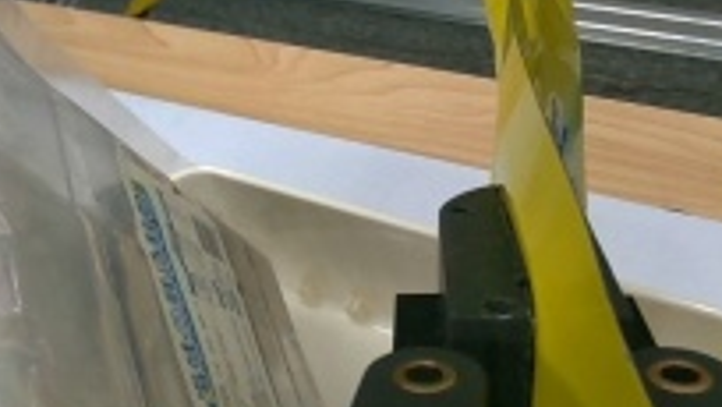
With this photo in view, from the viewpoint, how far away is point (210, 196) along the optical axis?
31.4 centimetres

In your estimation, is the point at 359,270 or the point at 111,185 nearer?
the point at 111,185

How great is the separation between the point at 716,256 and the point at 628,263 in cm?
3.8

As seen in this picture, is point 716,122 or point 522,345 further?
point 716,122

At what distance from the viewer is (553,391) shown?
0.074m

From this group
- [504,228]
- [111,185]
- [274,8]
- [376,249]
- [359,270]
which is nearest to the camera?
[504,228]

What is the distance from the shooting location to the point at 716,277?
31.9 centimetres

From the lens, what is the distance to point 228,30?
4.620 ft

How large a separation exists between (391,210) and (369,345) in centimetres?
7.2

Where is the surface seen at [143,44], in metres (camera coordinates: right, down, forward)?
(-0.141, -0.105, 0.521)

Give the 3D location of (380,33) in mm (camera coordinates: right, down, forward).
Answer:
(37, -291, 1321)

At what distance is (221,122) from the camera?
44.0 centimetres

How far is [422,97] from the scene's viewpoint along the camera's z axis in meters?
0.438

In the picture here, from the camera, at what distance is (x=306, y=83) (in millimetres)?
468

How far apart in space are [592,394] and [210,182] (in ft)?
0.830

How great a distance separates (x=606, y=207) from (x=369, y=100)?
15.8 centimetres

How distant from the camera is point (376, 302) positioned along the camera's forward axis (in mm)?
337

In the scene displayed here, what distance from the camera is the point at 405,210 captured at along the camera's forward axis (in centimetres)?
38.1

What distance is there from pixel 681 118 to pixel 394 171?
0.152 meters

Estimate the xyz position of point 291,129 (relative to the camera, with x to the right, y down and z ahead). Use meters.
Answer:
(-0.036, -0.040, 0.424)

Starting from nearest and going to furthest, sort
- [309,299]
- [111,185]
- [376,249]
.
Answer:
[111,185] < [376,249] < [309,299]

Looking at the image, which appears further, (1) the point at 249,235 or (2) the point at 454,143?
(2) the point at 454,143

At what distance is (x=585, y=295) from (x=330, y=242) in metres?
0.233
